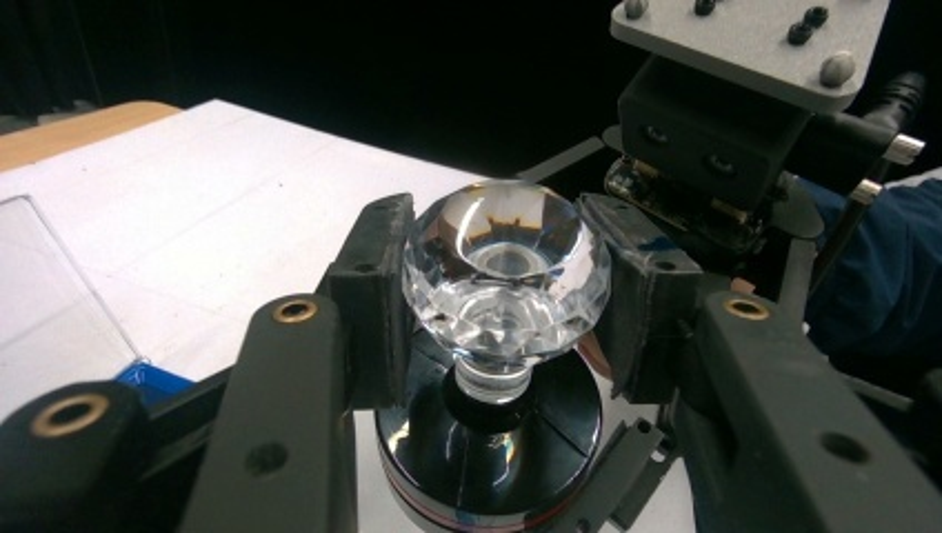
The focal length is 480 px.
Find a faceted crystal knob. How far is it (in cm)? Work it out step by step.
Position in the image: (505, 280)
Edges: (435, 336), (574, 209)
Apparent span = √((574 - 435)² + (336 - 209)²) = 188 px
Physical span ≈ 3.5 cm
Depth = focal length × physical span / apparent span = 480 × 3.5 / 188 = 8.9 cm
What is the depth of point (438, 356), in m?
0.121
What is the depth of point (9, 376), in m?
0.223
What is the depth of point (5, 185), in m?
0.342
